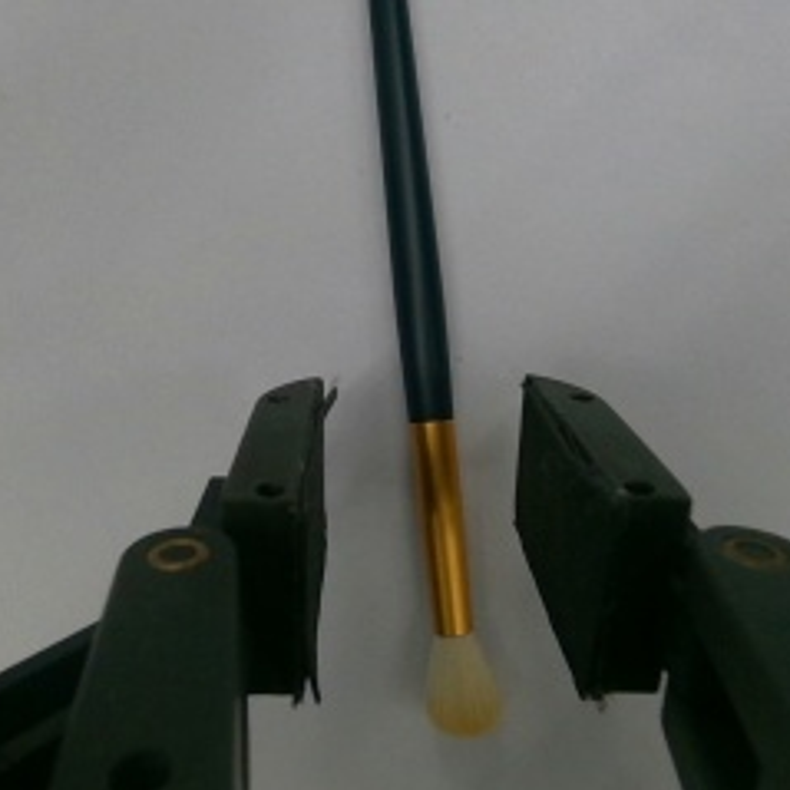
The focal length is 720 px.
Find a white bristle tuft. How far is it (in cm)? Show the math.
Location: (464, 699)
Endpoints: (464, 636), (464, 735)
Span in pixels = 735 - 636 = 99 px
Real span ~ 1.7 cm
Depth = focal length * real span / span in pixels = 720 * 1.7 / 99 = 12.4 cm
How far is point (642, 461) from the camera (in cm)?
7.6
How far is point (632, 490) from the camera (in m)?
0.073
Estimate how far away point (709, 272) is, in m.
0.117
